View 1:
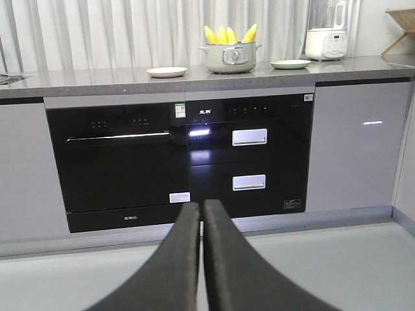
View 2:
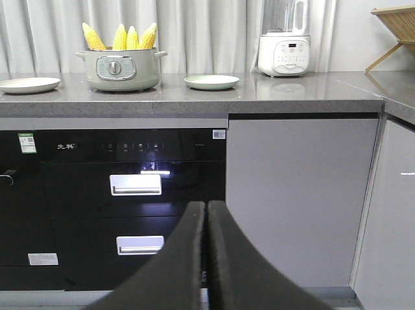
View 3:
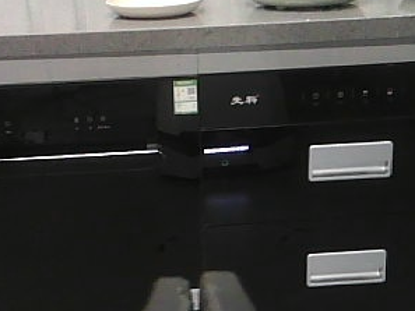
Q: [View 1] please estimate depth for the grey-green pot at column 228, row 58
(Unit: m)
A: 1.45 metres
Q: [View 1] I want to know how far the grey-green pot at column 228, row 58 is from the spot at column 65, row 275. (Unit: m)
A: 1.22 metres
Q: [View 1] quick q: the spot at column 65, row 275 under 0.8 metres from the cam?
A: No
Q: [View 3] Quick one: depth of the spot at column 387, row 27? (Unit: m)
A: 1.26 metres
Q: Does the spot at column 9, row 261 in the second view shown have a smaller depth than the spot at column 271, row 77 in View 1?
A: Yes
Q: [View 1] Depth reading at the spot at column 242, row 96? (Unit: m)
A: 1.43 metres
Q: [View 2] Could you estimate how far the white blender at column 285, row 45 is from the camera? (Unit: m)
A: 1.31 metres
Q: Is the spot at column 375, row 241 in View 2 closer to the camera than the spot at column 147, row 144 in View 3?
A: Yes
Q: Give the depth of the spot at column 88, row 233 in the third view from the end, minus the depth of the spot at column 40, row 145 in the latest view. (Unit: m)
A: 0.29 metres
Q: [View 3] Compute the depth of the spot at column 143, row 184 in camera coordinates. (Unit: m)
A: 1.33 metres
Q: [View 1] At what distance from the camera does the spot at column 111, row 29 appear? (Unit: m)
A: 1.87 metres
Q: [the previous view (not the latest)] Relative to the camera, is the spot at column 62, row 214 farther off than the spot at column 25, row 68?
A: No
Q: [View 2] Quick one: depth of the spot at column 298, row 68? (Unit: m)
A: 1.35 metres
